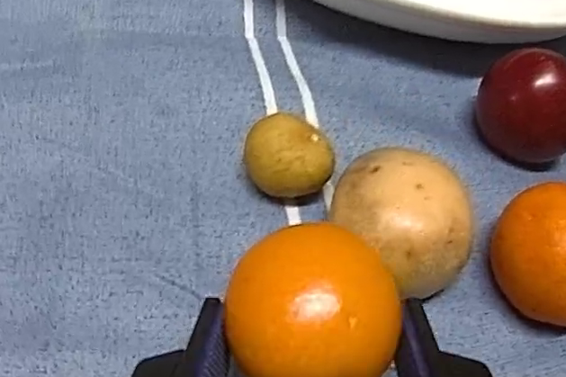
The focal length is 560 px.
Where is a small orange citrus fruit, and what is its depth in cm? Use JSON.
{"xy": [311, 300], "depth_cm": 10.2}
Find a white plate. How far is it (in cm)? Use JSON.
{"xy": [462, 15], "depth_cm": 19.4}
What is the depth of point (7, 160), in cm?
16.6
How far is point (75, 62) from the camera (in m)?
0.196
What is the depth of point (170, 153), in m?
0.180
